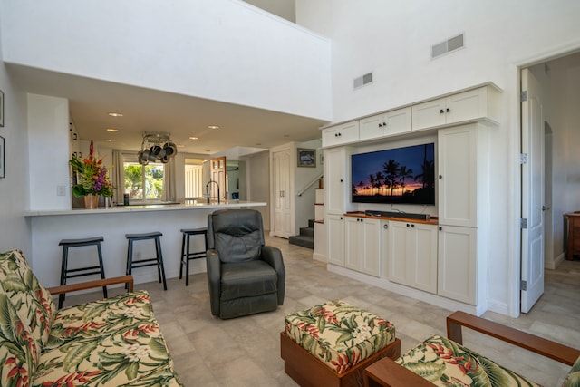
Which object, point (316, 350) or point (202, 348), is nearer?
point (316, 350)

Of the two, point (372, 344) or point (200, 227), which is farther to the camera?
point (200, 227)

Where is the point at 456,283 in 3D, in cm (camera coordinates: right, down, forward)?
(174, 94, 295)

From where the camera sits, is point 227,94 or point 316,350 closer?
point 316,350

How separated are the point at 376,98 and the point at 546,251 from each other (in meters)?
3.57

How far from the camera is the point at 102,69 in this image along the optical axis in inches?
110

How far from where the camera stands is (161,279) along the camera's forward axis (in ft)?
13.0

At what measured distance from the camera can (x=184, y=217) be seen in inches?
173

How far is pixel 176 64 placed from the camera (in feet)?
10.4

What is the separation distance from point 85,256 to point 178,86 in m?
2.49

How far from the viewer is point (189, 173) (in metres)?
10.1

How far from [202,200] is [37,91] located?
11.9ft

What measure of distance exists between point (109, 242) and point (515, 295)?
4791 mm

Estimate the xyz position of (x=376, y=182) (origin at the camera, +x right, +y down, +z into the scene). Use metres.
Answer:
(1.21, -0.15, 3.93)

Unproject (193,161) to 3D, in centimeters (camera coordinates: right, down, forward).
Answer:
(-322, -106, 937)

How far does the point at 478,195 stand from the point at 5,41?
451cm

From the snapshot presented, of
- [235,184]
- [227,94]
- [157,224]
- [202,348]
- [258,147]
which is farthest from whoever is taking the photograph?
[235,184]

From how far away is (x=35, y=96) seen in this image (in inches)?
127

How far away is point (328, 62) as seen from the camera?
182 inches

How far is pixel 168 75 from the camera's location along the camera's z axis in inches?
123

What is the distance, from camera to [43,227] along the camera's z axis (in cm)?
338

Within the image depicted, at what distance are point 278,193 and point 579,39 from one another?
5.92 meters

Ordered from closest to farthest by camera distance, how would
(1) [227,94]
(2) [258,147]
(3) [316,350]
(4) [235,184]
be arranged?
(3) [316,350] < (1) [227,94] < (2) [258,147] < (4) [235,184]
